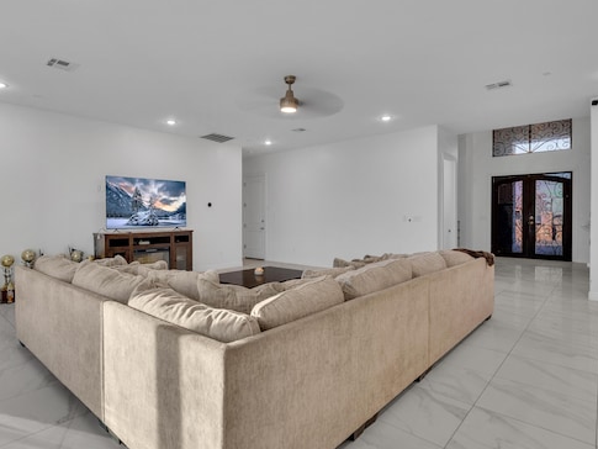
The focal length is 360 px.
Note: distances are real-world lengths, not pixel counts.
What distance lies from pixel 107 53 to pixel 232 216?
4.37 meters

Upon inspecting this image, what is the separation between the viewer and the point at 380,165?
6.69m

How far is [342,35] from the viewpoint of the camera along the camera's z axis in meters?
2.92

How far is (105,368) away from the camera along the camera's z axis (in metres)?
1.67

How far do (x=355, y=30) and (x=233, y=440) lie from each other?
113 inches

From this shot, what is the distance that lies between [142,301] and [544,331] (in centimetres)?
360

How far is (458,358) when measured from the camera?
2885 millimetres

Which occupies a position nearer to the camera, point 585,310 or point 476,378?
point 476,378

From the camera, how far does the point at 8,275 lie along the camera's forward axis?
4245 millimetres

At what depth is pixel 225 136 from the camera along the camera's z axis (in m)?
6.34

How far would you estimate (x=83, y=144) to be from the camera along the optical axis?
4984 millimetres

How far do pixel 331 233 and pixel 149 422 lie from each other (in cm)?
613

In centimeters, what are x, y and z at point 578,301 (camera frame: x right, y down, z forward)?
(338, 94, 473)

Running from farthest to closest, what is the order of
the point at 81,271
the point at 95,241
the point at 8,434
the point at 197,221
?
the point at 197,221 → the point at 95,241 → the point at 81,271 → the point at 8,434

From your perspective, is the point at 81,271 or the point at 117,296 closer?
the point at 117,296

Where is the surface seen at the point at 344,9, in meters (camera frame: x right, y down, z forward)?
(0.31, -1.53, 2.55)

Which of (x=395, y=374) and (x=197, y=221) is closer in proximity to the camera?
(x=395, y=374)

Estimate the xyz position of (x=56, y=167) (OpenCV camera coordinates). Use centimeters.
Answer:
(-341, -80, 471)

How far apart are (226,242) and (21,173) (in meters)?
3.61

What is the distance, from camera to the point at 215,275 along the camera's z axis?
1808 mm

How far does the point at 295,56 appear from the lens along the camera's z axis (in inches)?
128

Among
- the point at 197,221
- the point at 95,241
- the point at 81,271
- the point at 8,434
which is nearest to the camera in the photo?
the point at 8,434

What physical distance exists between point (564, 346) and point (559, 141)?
627 centimetres
